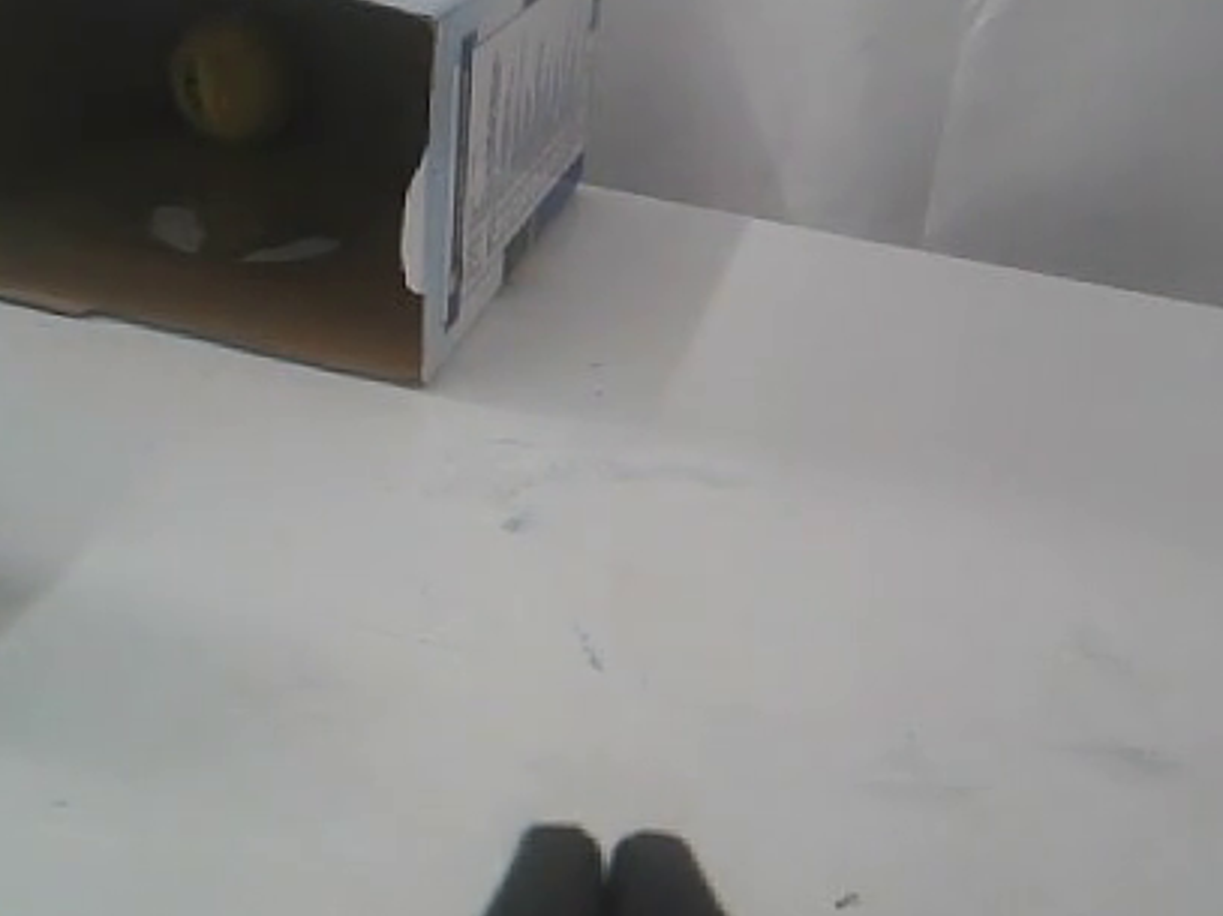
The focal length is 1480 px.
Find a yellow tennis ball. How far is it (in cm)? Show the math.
Location: (223, 76)
Edge pixels: (176, 90), (285, 71)
Span in the image = sqrt((285 - 176)^2 + (90 - 71)^2) = 111 px
Real span ≈ 5.0 cm
Distance = focal length * real span / span in the image = 1480 * 5.0 / 111 = 66.7 cm
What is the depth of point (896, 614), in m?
0.457
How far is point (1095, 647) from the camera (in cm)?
45.4
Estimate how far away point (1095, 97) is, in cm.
71.9
